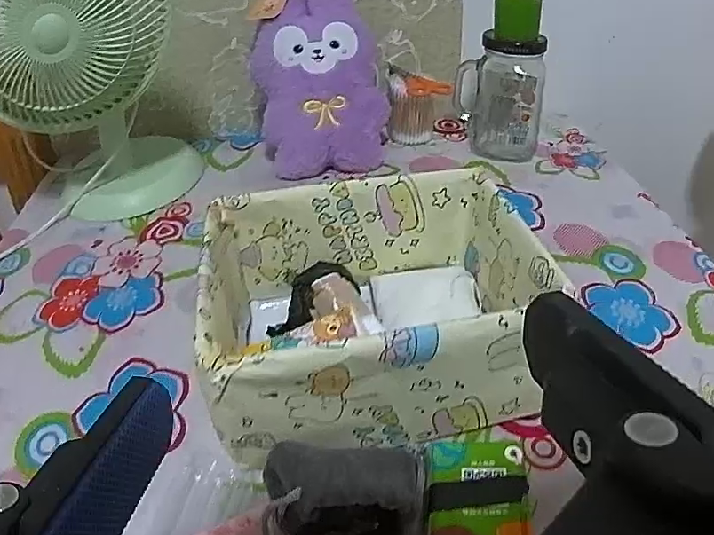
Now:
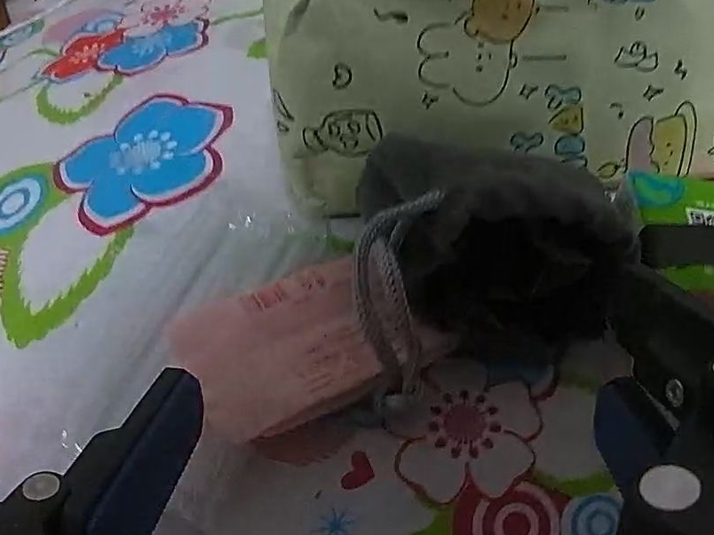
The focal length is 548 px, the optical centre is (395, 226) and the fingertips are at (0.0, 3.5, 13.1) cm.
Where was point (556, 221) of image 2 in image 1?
[358, 505]
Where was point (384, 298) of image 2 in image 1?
out of view
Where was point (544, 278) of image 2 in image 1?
[356, 528]
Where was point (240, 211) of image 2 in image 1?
[201, 466]
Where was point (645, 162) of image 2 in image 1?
[449, 428]
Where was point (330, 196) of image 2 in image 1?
[253, 464]
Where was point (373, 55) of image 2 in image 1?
[262, 411]
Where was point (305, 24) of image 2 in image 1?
[222, 403]
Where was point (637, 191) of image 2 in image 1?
[432, 459]
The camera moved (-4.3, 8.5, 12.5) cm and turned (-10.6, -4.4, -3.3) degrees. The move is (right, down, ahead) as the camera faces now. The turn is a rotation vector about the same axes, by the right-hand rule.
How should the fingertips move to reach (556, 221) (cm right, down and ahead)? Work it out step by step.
Same point in image 1: (358, 505)
Lens distortion: too large to triangulate
Estimated depth: about 12.6 cm
Right of the camera = (x - centre x) * depth / focal length = (556 - 395) * 12.6 / 548 = 3.7 cm
Down from the camera = (y - centre y) * depth / focal length = (221 - 226) * 12.6 / 548 = -0.1 cm
Offset = (right, down, depth) - fingertips = (3.7, -0.1, 12.6) - (0.0, 3.5, 13.1) = (3.7, -3.6, -0.5) cm
If I closed now, would that point be between the fingertips? no
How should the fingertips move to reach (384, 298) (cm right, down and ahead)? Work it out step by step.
Same point in image 1: out of view, so can't triangulate
Estimated depth: about 12.8 cm
Right of the camera = (x - centre x) * depth / focal length = (384 - 395) * 12.8 / 548 = -0.3 cm
Down from the camera = (y - centre y) * depth / focal length = (298 - 226) * 12.8 / 548 = 1.7 cm
Offset = (right, down, depth) - fingertips = (-0.3, 1.7, 12.8) - (0.0, 3.5, 13.1) = (-0.3, -1.8, -0.3) cm
If I closed now, would that point be between the fingertips? maybe
